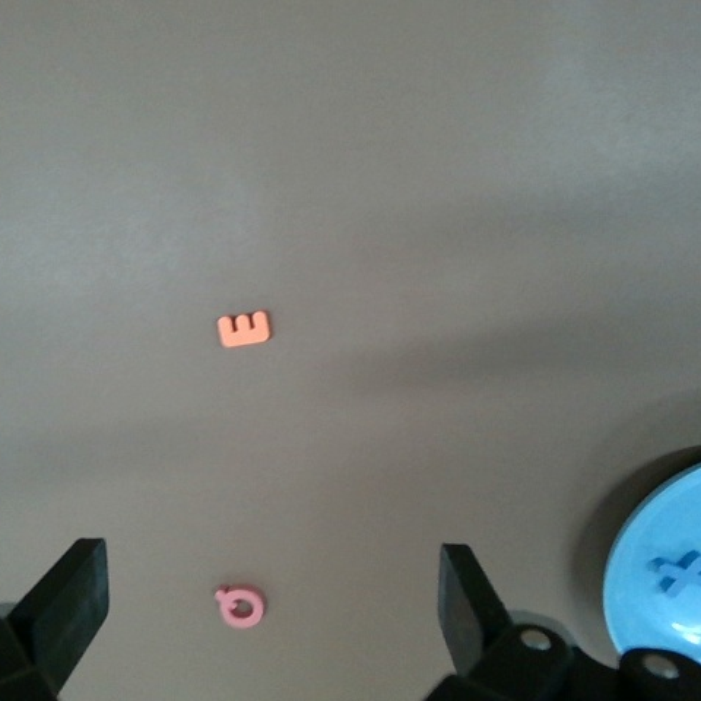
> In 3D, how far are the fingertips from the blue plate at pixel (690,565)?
36.8 centimeters
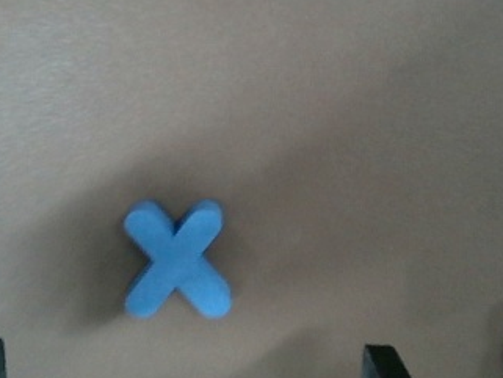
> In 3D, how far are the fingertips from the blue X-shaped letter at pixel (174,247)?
3.4 centimeters
